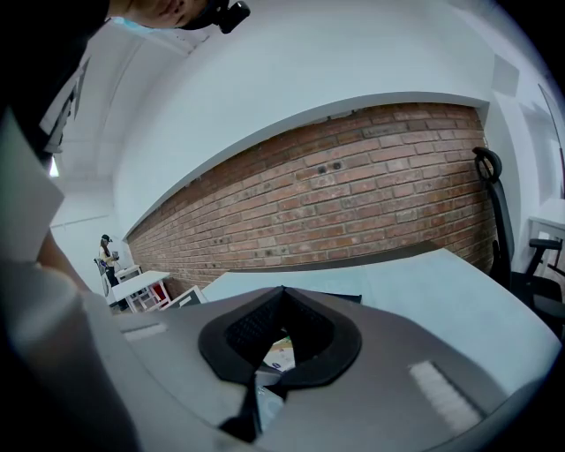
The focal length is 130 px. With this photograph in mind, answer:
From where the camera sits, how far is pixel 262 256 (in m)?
0.77

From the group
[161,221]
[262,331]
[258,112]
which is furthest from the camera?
[161,221]

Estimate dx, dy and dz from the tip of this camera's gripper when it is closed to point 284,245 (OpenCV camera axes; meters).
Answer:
(0.008, 0.065, 0.598)

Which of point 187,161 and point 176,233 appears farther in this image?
point 176,233

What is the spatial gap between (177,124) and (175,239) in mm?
1002

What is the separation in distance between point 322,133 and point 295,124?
0.14 meters

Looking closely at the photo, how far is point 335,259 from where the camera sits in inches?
24.80

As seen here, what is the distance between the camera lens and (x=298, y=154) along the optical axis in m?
0.59

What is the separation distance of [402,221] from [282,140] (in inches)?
27.18

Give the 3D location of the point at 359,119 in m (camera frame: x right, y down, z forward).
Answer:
(0.343, -0.477, 0.468)

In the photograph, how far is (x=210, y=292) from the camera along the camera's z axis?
0.60m

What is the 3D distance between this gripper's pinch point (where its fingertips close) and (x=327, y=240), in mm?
563

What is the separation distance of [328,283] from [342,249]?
0.21 meters

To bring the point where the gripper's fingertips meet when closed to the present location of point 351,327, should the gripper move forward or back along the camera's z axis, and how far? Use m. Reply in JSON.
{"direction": "back", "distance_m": 0.054}

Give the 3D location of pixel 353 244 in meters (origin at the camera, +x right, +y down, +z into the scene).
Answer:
(0.328, 0.097, 0.587)

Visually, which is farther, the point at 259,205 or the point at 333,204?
the point at 259,205

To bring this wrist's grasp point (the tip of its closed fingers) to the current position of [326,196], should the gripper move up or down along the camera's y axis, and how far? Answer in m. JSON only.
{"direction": "up", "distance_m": 0.179}

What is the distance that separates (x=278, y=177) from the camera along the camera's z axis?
2.119 ft

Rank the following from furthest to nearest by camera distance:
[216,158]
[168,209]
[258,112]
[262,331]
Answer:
[168,209] → [216,158] → [258,112] → [262,331]

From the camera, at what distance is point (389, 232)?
20.52 inches

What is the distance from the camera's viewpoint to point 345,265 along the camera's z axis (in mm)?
551

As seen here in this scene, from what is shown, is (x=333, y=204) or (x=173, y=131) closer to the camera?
(x=333, y=204)

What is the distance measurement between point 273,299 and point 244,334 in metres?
0.03

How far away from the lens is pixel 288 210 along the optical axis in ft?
2.17

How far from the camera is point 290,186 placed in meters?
0.64

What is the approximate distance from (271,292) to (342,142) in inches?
25.83

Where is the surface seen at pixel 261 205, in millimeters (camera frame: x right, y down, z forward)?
(-123, -100, 704)
